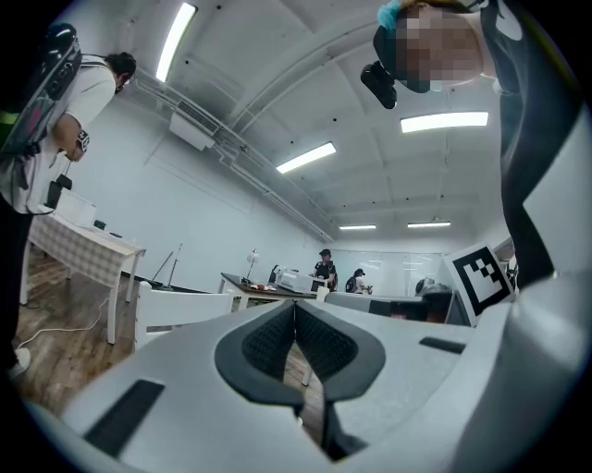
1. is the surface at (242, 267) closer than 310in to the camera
yep
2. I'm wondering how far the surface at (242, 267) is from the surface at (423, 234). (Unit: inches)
228.7in
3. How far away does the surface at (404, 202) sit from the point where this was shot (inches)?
Close to 142.8in.
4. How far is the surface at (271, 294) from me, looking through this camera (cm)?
It's 131.2cm away.
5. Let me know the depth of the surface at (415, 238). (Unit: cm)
Roughly 392.1cm.
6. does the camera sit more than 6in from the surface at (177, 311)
yep
